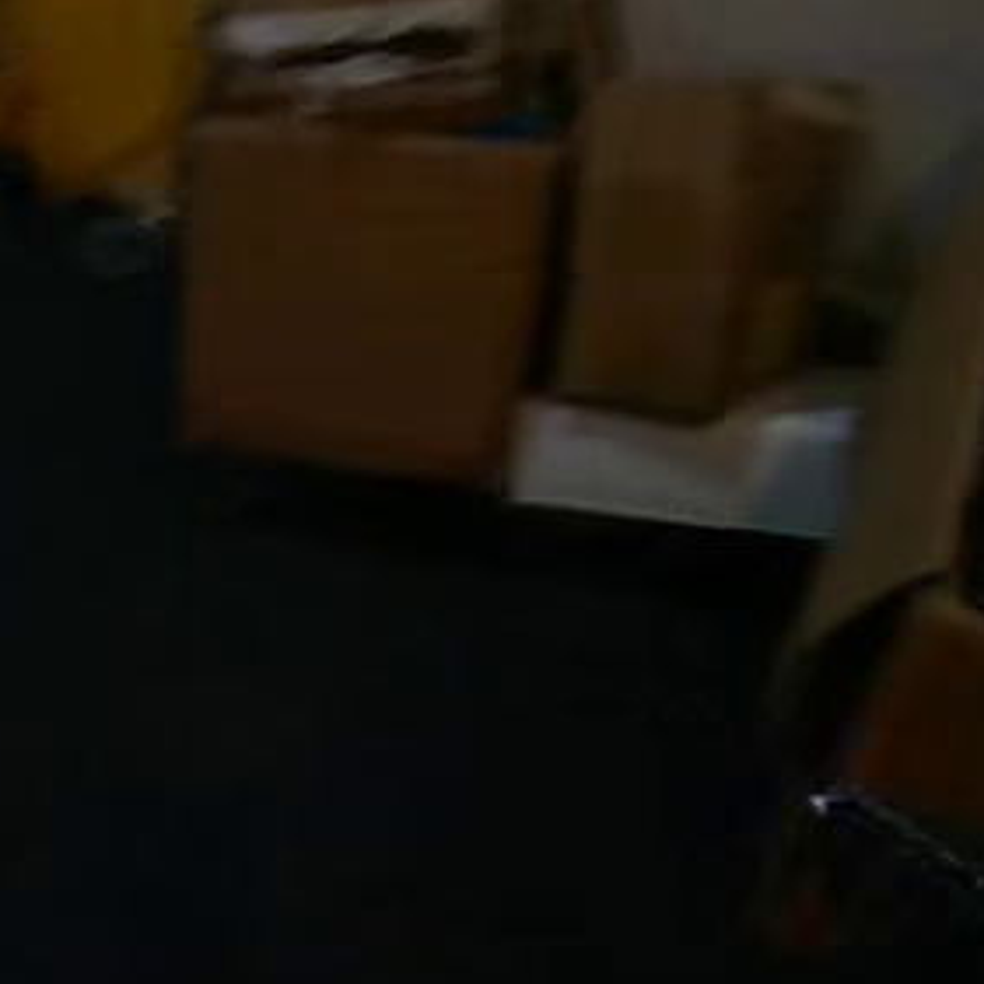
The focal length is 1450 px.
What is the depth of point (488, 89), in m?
0.98
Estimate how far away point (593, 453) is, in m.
1.05
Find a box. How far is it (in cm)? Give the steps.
Position in the image: (716, 183)
Edges: (695, 422), (725, 80)
Apparent size = √((725 − 695)² + (422 − 80)²) = 343 px
Real size ≈ 22.1 cm
Depth = focal length × real size / apparent size = 1450 × 22.1 / 343 = 93.4 cm
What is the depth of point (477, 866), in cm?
97.5
